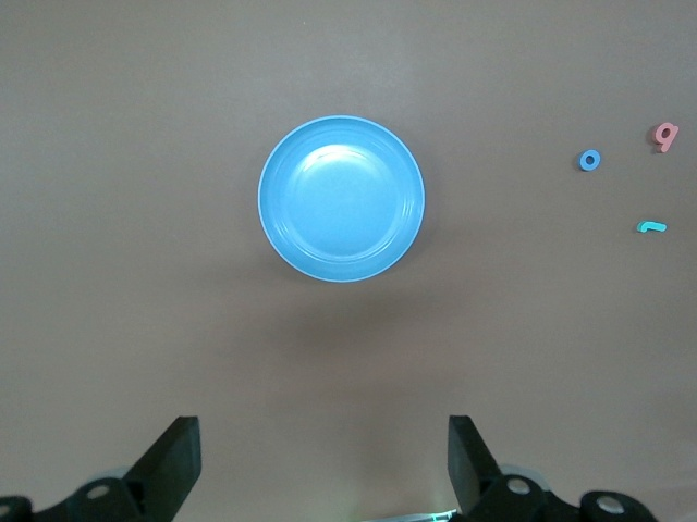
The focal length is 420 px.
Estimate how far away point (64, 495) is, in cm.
61.5
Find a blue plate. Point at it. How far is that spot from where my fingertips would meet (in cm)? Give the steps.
Where the fingertips would meet: at (325, 425), depth ≈ 16.4 cm
Blue plate: at (340, 184), depth ≈ 51.2 cm
Forward = object depth - fingertip depth = 51.2 - 16.4 = 34.8 cm
Right of the fingertips ≈ -0.4 cm
Down from the fingertips ≈ -16.1 cm
Straight-line distance = √(forward² + right² + down²) = √(34.8² + (-0.4)² + (-16.1)²) = 38.3 cm
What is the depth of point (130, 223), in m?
0.52
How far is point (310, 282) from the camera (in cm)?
54.7
